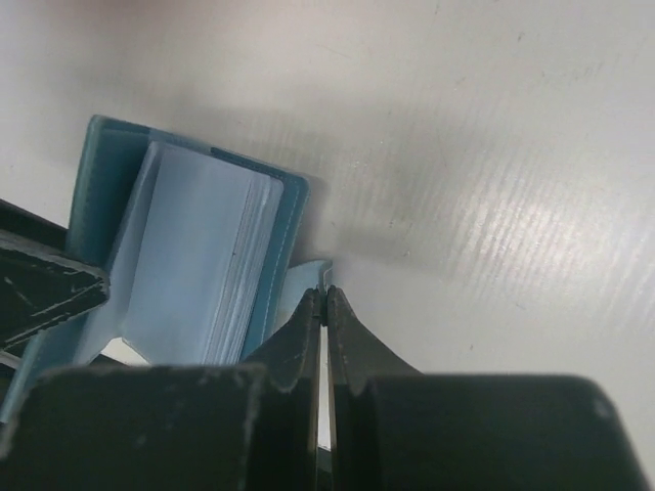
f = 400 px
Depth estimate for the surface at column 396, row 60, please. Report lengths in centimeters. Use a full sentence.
From the viewpoint of this photo, the surface at column 396, row 60 is 16.7 centimeters away.
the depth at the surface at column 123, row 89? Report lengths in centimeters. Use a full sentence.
From the lens, the surface at column 123, row 89 is about 19.6 centimeters away.
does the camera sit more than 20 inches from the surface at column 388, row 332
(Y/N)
N
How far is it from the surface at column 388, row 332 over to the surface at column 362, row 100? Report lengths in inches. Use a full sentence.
In the real scene, the surface at column 388, row 332 and the surface at column 362, row 100 are separated by 4.1 inches, point to point.
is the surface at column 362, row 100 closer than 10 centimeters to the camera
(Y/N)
N
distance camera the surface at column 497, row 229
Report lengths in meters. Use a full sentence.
Along the camera's viewing axis, the surface at column 497, row 229 is 0.170 meters out.
